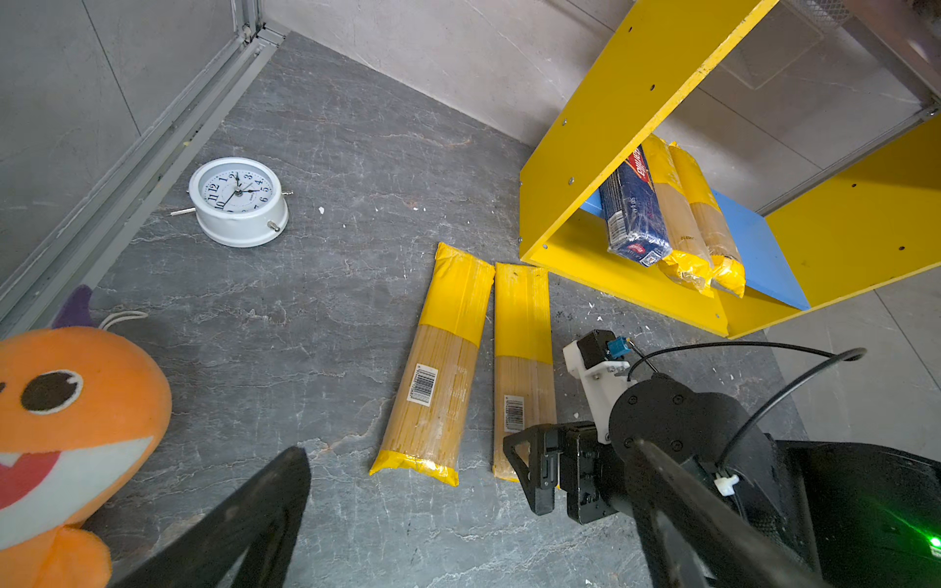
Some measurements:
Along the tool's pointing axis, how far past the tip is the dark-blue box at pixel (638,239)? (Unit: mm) around 294 millimeters
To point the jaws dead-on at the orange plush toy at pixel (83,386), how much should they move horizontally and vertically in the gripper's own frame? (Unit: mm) left by 231 millimeters / down by 56 millimeters
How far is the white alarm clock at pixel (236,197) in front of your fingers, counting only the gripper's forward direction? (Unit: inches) around 11.6 inches
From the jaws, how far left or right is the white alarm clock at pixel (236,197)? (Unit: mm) left by 246 millimeters
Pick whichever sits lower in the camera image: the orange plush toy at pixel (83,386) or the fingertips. the fingertips
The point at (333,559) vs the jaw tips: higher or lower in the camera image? lower
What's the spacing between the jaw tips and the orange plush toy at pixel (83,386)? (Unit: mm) around 255 millimeters
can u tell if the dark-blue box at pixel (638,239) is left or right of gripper right
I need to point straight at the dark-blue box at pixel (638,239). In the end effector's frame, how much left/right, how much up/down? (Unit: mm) right by 198 millimeters / down by 44 millimeters
